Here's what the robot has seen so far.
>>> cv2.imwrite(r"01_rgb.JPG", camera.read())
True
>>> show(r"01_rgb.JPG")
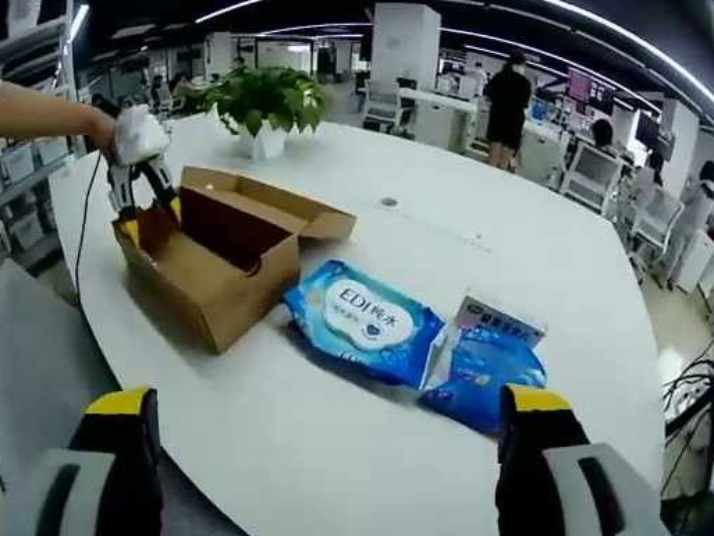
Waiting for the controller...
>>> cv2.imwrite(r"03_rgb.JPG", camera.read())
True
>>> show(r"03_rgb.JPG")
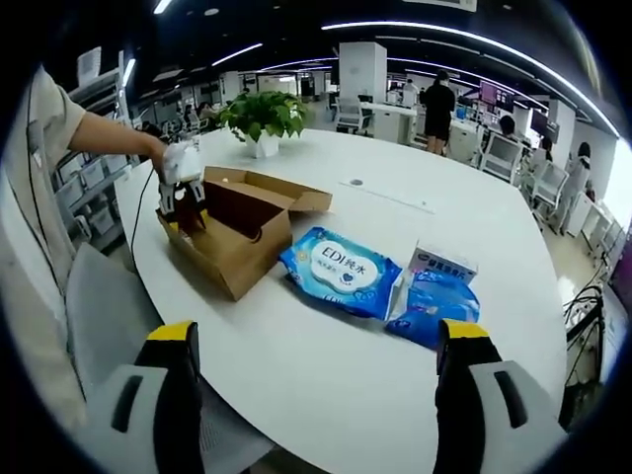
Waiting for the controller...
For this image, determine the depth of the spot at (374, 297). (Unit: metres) I'd say 0.274 m.
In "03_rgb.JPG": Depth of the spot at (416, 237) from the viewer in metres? I'd say 0.417 m.
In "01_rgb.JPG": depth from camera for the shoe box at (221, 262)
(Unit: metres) 0.435 m or so.
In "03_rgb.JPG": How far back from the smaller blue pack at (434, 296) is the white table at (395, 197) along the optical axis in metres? The white table at (395, 197) is farther by 0.308 m.
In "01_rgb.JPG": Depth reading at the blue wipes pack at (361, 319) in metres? Looks like 0.330 m.
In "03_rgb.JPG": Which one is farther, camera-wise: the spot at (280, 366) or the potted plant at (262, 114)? The potted plant at (262, 114), by depth.
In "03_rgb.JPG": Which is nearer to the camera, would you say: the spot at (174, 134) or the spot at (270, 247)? The spot at (270, 247).
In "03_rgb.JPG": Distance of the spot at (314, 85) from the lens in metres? The camera is 4.999 m from the spot at (314, 85).
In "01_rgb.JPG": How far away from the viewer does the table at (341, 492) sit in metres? The table at (341, 492) sits about 0.210 m away.
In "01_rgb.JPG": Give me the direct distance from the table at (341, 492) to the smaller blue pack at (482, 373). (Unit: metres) Somewhere around 0.176 m.
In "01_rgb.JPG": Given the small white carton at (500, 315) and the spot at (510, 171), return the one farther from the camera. Probably the spot at (510, 171).
